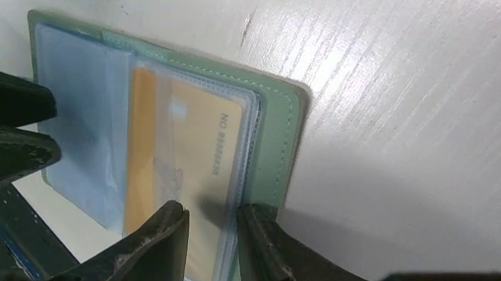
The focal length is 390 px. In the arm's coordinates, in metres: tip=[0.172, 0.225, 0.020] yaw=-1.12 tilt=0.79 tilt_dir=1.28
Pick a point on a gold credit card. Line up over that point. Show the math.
Gold credit card: pixel (195, 123)
Spot straight below the gripper: (224, 200)
Offset right in the picture: about -0.015 m
Offset up in the picture: about 0.028 m
Picture right, in the arm's axes = (cos(yaw), sin(yaw)) = (cos(-1.12), sin(-1.12)) = (0.436, -0.900)
Picture up, in the arm's axes = (-sin(yaw), cos(yaw)) = (0.900, 0.436)
Move = offset right * picture right + offset up * picture up = -0.015 * (0.436, -0.900) + 0.028 * (0.900, 0.436) = (0.019, 0.026) m
Target = tip + move = (0.172, 0.225) + (0.019, 0.026) = (0.191, 0.251) m
Distance to move = sqrt(0.019^2 + 0.026^2) = 0.032 m
Lined up before moving (within 0.02 m)? 0.032 >= 0.02, so no
